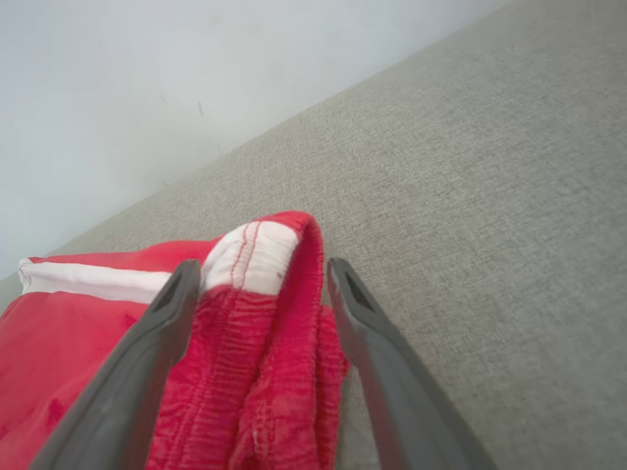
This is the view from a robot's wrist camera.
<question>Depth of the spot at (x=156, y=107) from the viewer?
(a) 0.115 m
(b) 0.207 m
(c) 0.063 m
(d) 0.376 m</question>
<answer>(d) 0.376 m</answer>
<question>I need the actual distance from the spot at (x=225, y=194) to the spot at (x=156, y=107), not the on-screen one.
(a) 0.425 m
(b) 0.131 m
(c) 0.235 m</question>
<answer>(c) 0.235 m</answer>
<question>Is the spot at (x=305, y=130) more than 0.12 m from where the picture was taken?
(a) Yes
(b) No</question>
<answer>(a) Yes</answer>
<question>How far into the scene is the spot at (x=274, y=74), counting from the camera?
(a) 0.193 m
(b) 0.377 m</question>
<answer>(b) 0.377 m</answer>
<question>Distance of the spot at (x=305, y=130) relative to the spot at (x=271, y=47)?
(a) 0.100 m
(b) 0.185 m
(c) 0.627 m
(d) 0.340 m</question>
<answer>(b) 0.185 m</answer>
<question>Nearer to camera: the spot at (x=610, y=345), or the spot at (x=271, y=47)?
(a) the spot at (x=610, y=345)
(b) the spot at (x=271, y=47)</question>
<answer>(a) the spot at (x=610, y=345)</answer>
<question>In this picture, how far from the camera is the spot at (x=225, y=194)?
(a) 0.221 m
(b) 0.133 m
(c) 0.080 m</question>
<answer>(a) 0.221 m</answer>
